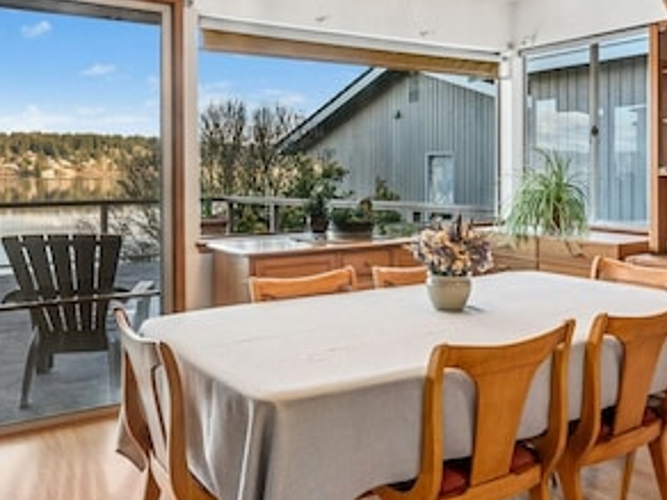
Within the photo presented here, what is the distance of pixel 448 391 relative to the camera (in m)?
1.93

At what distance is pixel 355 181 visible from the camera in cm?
525

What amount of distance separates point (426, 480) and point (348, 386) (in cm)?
33

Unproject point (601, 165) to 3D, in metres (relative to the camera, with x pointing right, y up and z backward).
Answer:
(1.91, 0.61, -4.97)

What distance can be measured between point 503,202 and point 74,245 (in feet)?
10.8

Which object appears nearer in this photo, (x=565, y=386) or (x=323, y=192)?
(x=565, y=386)

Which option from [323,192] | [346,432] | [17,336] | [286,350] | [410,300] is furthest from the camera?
[323,192]

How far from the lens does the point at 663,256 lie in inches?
160

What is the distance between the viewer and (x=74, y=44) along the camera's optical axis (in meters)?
3.87

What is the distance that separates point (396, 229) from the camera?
5025 mm

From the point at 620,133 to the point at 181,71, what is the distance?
2.98m

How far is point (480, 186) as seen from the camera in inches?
226

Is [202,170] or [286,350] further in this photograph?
[202,170]

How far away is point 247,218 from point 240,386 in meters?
2.95

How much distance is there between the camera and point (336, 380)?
1.83 m

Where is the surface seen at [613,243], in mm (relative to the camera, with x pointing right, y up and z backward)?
(1702, 47, -4283)

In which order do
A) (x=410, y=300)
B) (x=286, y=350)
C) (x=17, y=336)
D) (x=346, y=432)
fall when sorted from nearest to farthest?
(x=346, y=432) → (x=286, y=350) → (x=410, y=300) → (x=17, y=336)

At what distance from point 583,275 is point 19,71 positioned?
3.43 meters

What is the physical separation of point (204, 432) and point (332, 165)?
3183 mm

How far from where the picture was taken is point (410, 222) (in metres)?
5.42

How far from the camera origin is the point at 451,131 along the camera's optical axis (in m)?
5.69

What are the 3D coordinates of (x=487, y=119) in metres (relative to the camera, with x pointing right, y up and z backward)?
(1.26, 1.06, -5.67)

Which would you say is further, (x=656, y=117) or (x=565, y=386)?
(x=656, y=117)
